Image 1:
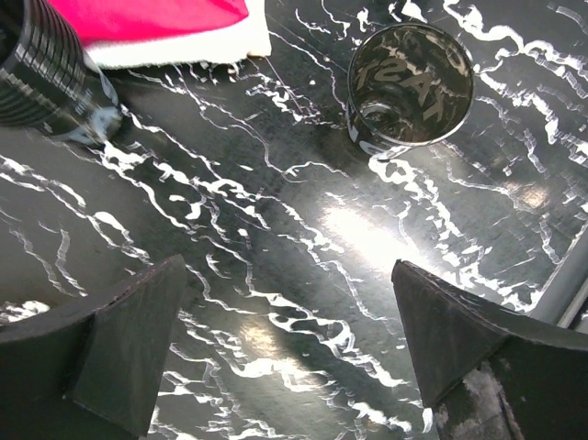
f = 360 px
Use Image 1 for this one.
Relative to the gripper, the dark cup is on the right.
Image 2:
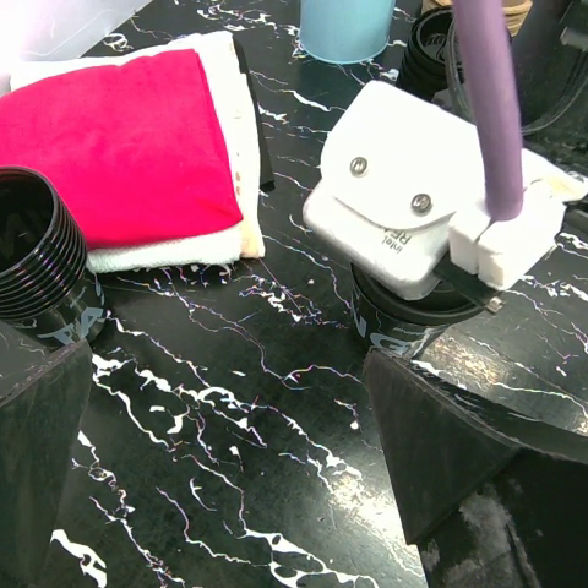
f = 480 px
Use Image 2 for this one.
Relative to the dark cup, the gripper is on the right.
